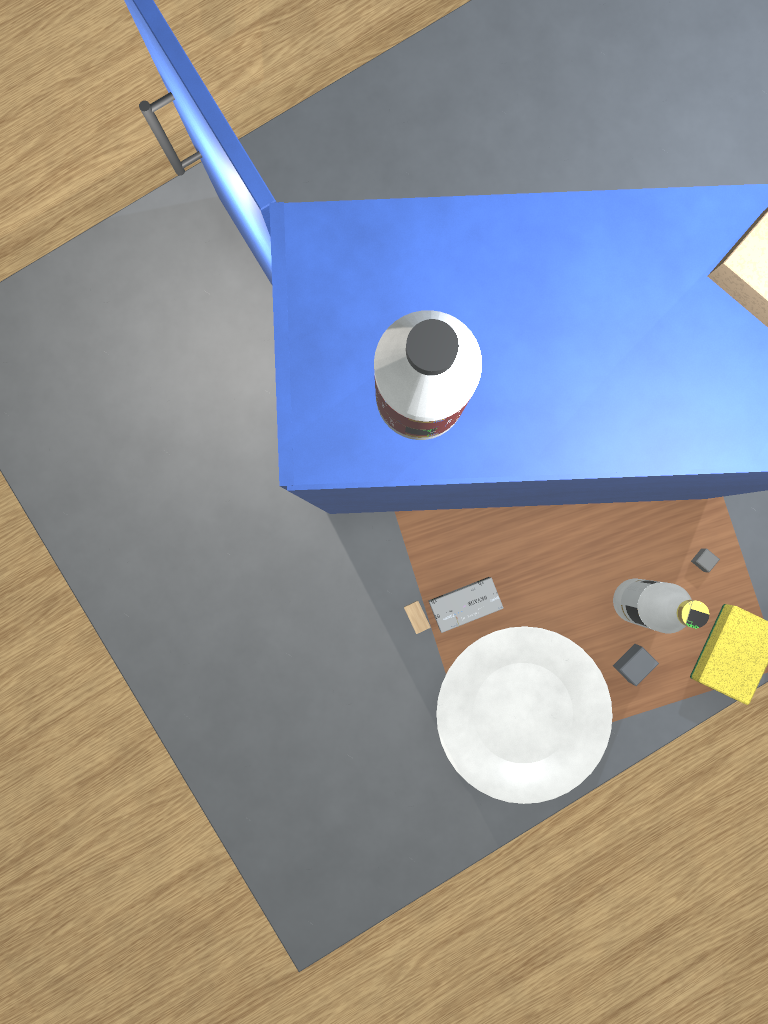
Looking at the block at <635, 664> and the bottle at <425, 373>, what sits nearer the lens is the bottle.
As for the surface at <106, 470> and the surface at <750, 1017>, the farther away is the surface at <750, 1017>.
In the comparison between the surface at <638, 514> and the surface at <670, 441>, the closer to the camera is the surface at <670, 441>.
